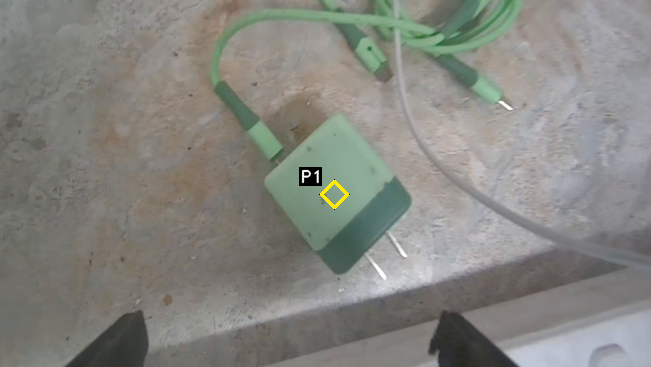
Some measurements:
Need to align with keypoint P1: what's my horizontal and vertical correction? right 0.017 metres and up 0.012 metres
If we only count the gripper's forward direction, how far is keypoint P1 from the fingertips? 0.043 metres
